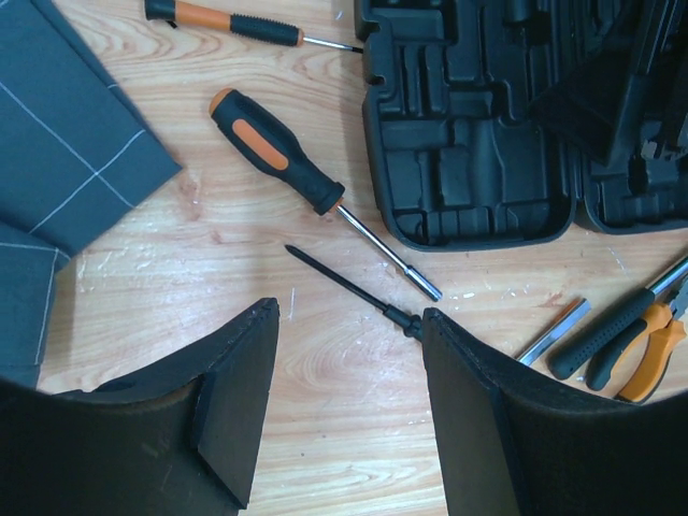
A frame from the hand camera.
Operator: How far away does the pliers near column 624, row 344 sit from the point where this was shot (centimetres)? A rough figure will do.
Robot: Approximately 33 cm.
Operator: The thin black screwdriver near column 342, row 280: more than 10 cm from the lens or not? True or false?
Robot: True.
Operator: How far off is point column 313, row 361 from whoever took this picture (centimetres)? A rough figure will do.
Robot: Maybe 29 cm.
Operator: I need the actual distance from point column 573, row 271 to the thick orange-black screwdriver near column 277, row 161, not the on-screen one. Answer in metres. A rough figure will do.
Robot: Estimated: 0.25 m.
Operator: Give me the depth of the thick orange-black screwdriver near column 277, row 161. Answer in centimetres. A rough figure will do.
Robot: Somewhere near 26 cm.
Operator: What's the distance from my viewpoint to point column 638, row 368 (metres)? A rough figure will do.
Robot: Close to 0.35 m.
